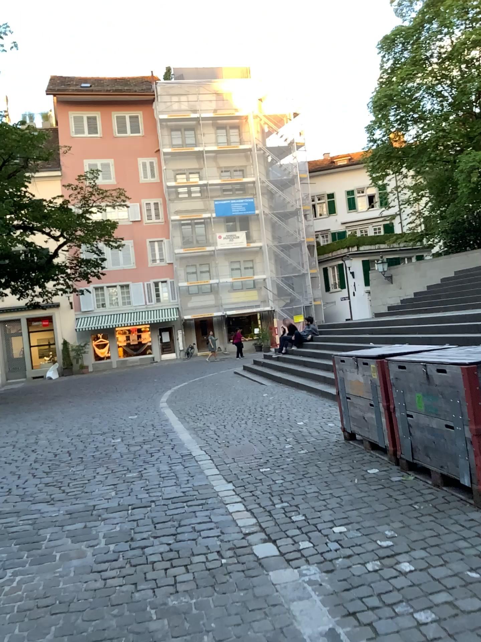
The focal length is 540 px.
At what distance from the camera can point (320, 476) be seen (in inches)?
177

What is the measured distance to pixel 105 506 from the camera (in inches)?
167

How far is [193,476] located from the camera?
4828mm

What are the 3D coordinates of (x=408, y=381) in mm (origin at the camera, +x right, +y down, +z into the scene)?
(1347, 535, 4266)

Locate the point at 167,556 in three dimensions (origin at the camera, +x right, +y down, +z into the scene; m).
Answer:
(-0.43, 1.47, 3.25)

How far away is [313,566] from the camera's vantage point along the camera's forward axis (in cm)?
295

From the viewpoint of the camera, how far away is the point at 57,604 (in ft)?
9.16

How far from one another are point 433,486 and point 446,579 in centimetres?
132

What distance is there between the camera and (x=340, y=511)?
3.69 m

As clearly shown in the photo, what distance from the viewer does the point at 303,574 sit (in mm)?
2887

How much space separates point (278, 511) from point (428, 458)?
1232mm

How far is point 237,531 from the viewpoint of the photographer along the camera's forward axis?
354cm

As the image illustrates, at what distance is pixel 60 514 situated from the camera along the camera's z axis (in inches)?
164

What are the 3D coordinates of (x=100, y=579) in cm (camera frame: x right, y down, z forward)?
(-79, 150, 304)
